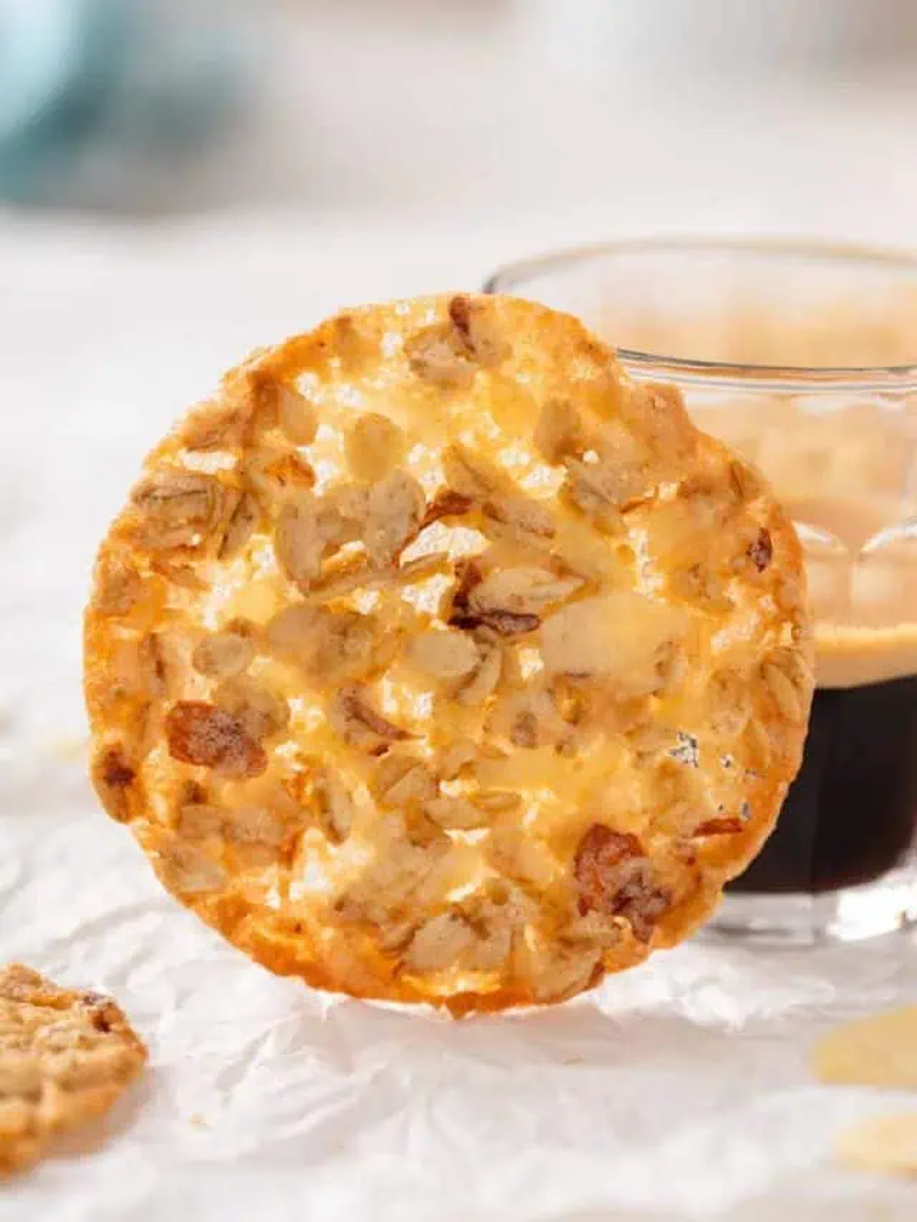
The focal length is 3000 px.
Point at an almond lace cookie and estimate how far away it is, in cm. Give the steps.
Position in the image: (447, 656)
Opposite edges: (98, 582), (803, 731)
Size in pixels = √((803 - 98)² + (731 - 582)²) = 721 px
Actual size ≈ 7.3 cm
Distance = focal length · actual size / size in pixels = 3000 · 7.3 / 721 = 30.4 cm
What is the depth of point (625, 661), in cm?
30.3
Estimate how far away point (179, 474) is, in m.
0.302
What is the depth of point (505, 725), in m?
0.303
